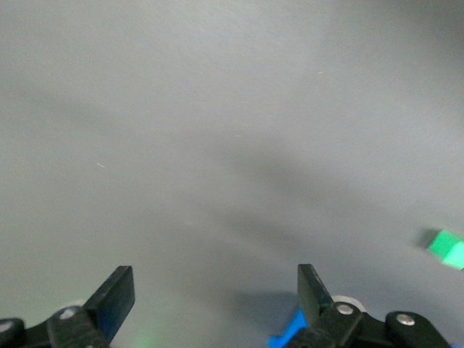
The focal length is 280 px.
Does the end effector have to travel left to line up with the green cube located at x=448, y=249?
No
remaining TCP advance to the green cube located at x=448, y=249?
9.6 inches along the approach axis.
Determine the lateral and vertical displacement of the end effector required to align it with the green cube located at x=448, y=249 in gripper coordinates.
Shift 12.8 inches right and 2.6 inches down.
